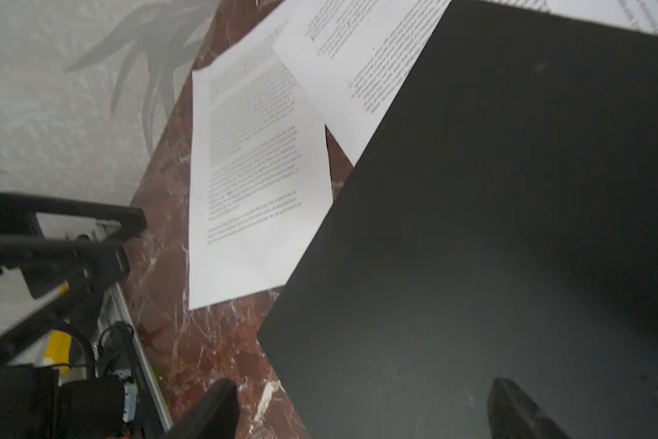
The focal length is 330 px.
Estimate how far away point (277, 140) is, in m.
0.332
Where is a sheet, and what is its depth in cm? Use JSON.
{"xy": [259, 169], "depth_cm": 34.0}
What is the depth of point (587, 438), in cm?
15.3
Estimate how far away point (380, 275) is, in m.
0.233
